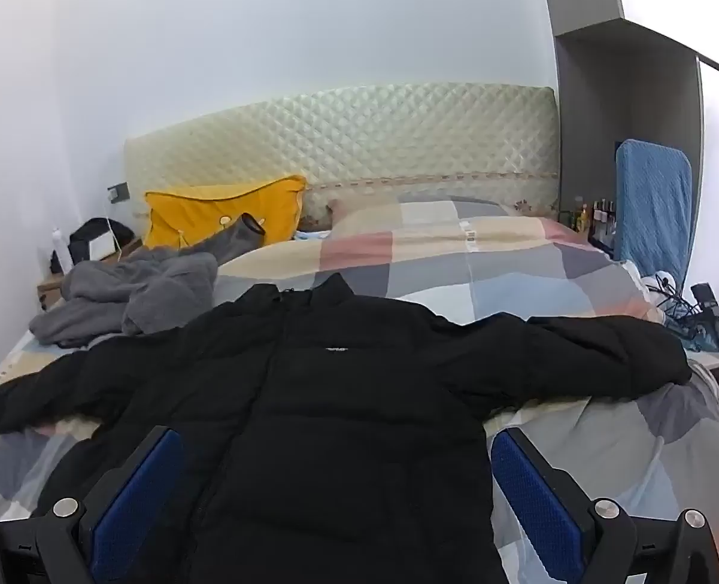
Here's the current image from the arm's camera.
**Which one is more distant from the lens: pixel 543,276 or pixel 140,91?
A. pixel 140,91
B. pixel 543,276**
A

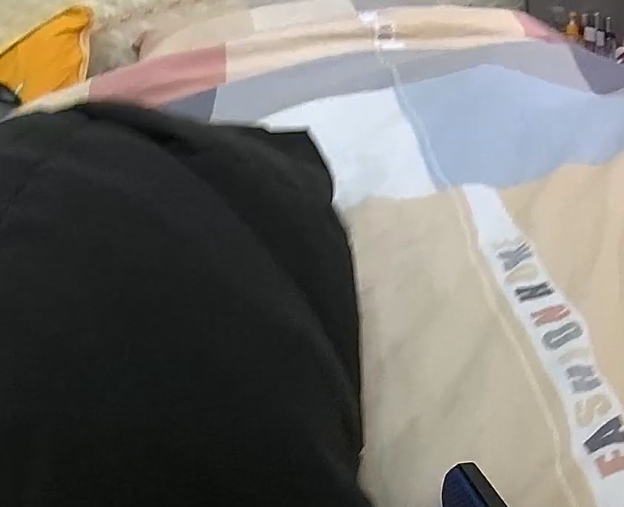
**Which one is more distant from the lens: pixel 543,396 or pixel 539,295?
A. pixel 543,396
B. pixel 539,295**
B

